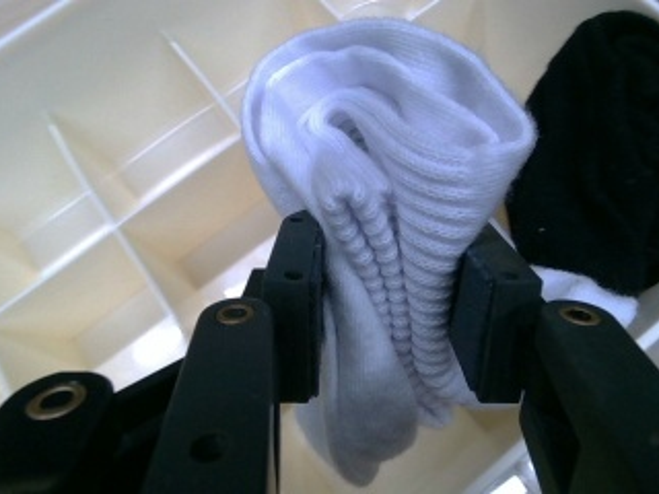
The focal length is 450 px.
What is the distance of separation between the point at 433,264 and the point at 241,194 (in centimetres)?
11.9

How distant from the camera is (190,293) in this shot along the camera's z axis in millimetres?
193

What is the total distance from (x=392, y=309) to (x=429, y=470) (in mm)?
99

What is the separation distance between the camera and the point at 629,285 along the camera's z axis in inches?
4.47

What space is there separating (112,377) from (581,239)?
7.37 inches

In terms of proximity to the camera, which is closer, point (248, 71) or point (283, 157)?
point (283, 157)

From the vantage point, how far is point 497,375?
0.081 meters

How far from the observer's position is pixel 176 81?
0.205 metres

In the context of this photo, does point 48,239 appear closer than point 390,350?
No

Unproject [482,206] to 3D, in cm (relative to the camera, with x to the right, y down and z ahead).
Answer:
(3.1, -0.8, 8.8)

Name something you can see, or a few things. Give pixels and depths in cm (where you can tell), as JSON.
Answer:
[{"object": "black sock", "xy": [635, 163], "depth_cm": 10.9}, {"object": "rolled white sock", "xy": [390, 175]}]

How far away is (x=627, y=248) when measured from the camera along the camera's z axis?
4.48 inches

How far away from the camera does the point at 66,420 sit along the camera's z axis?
5.7 centimetres

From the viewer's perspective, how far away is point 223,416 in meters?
0.054

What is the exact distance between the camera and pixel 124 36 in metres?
0.179

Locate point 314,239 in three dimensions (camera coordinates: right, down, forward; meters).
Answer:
(-0.003, -0.001, 0.093)

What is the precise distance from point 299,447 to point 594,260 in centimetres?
12.3

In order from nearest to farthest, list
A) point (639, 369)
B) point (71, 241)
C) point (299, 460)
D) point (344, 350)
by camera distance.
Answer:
point (639, 369)
point (344, 350)
point (299, 460)
point (71, 241)
